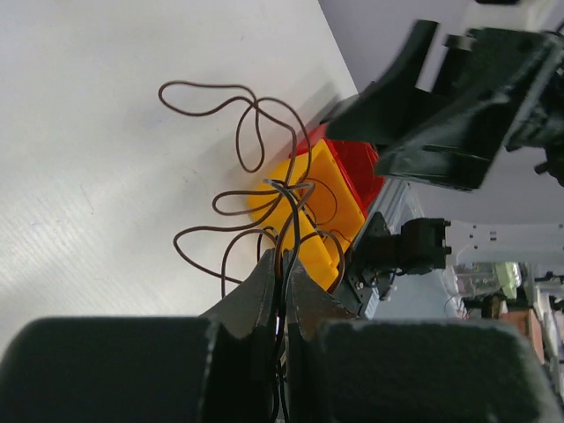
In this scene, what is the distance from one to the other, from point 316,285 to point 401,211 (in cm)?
76.3

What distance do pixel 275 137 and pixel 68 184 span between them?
291 mm

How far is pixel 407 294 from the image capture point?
760mm

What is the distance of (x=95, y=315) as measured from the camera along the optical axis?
29.2 centimetres

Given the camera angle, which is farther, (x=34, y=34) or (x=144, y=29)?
(x=144, y=29)

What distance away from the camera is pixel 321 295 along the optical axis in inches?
3.64

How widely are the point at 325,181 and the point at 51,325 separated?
1.552 feet

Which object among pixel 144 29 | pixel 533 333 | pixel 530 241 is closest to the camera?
pixel 144 29

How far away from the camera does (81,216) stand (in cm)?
29.6

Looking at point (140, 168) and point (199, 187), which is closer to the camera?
point (140, 168)

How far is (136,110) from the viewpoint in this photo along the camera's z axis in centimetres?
34.9

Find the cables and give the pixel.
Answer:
[250, 131]

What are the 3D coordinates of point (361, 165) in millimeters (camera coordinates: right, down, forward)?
(133, -88, 591)

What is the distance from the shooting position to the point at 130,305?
31.5 centimetres

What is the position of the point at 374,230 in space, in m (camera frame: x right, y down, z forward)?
(0.176, 0.026, 0.677)

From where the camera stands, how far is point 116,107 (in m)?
0.334

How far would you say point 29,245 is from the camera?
0.868 ft

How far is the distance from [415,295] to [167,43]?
2.303ft
